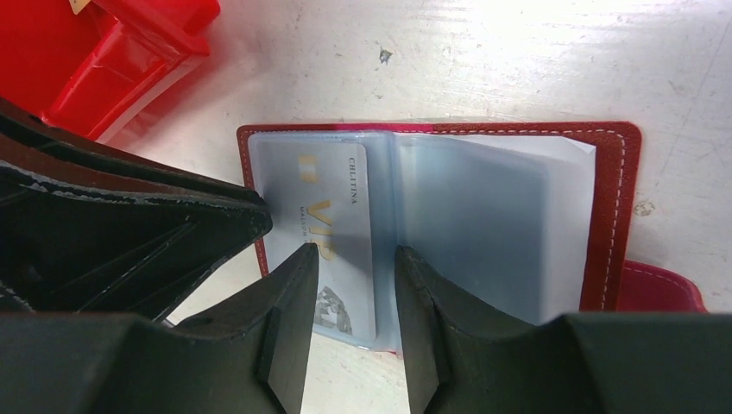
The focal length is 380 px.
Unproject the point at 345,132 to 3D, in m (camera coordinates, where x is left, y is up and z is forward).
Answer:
(0.007, 0.029, 0.147)

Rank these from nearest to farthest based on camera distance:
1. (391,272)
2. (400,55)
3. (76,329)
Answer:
(76,329) → (400,55) → (391,272)

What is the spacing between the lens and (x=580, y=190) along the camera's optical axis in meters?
0.109

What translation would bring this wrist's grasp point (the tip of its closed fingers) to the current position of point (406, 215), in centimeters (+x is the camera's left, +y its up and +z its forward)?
(-1.9, 1.5, -0.6)

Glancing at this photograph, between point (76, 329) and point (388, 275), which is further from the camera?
point (388, 275)

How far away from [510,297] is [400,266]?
0.039 meters

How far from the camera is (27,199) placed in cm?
9.4

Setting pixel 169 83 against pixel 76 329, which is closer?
pixel 76 329

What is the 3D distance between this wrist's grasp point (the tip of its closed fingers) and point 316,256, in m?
0.018

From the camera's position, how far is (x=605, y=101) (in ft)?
0.337

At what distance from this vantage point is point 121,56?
15.1 centimetres

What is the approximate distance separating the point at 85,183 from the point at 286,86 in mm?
87

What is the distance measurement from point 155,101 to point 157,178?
0.109m

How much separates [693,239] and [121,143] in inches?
11.98

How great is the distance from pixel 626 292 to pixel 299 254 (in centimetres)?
10.3

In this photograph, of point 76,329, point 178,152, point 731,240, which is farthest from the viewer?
point 178,152

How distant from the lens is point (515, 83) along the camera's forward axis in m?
0.113

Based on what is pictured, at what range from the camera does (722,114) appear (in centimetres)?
9.1

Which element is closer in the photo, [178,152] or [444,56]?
[444,56]

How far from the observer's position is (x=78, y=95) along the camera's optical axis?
0.175 metres

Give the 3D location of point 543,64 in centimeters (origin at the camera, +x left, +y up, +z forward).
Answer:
(-5.2, 4.1, 10.8)

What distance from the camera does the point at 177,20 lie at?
5.78 inches

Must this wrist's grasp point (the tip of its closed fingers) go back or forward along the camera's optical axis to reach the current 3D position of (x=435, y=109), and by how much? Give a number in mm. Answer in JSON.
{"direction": "back", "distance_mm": 20}

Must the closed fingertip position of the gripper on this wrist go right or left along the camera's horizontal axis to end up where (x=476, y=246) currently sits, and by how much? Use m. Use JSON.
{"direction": "right", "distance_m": 0.042}

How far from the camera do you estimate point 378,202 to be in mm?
143

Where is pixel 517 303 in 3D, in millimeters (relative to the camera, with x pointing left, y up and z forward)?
(-52, -33, 127)

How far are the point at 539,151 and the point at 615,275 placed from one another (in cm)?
4.5
